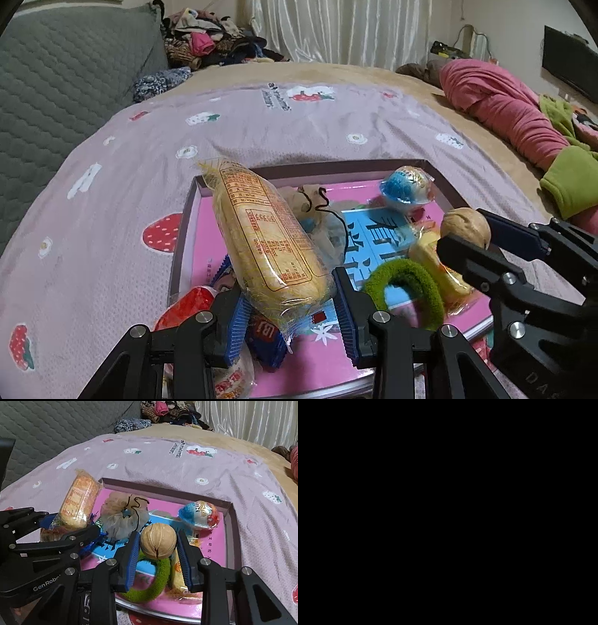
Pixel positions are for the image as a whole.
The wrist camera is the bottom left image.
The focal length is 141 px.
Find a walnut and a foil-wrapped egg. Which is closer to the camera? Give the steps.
Walnut: at (158, 540), depth ~ 10.7 cm
Foil-wrapped egg: at (200, 515), depth ~ 21.3 cm
Compare the depths: 10.7 < 21.3
Answer: walnut
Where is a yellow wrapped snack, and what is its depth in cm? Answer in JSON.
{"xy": [177, 577], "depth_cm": 14.8}
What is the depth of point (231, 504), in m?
0.260
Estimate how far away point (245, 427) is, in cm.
183.0
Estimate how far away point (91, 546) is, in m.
0.195
